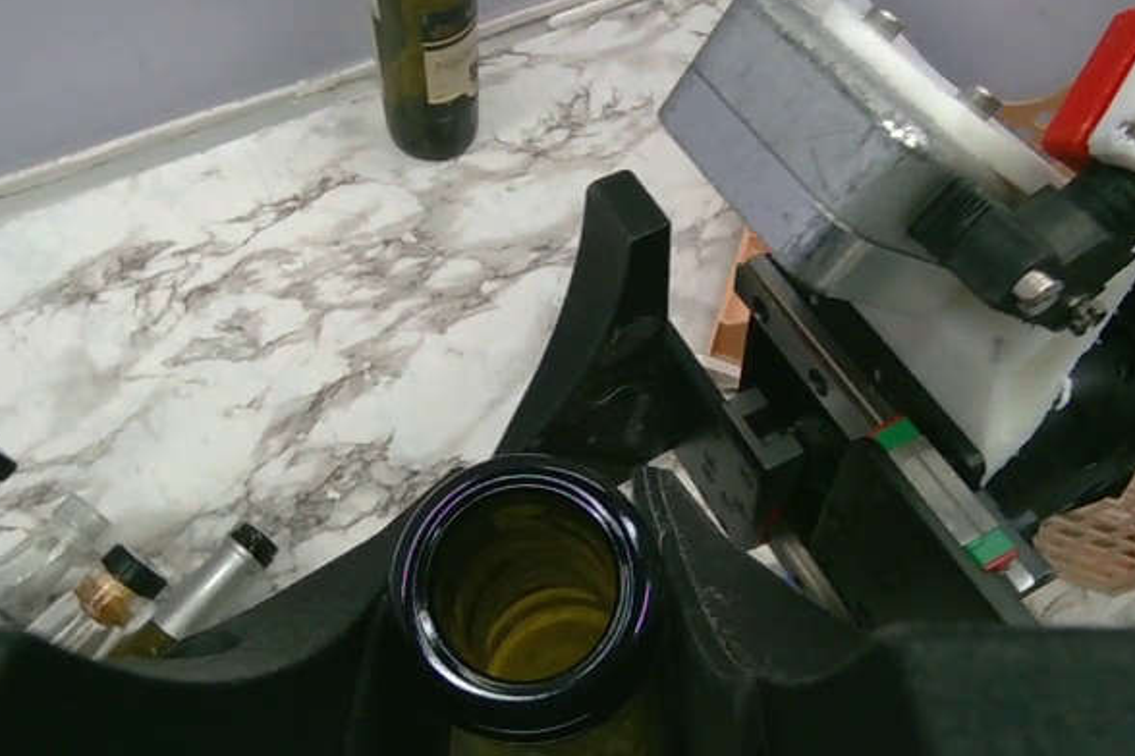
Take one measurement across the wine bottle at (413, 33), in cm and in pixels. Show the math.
True span ≈ 6.6 cm
Opposite edges: (374, 34), (473, 32)
Apparent span = sqrt((473 - 374)^2 + (34 - 32)^2) = 99 px
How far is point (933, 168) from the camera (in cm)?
10.0
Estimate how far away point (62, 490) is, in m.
0.524
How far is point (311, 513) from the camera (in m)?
0.535
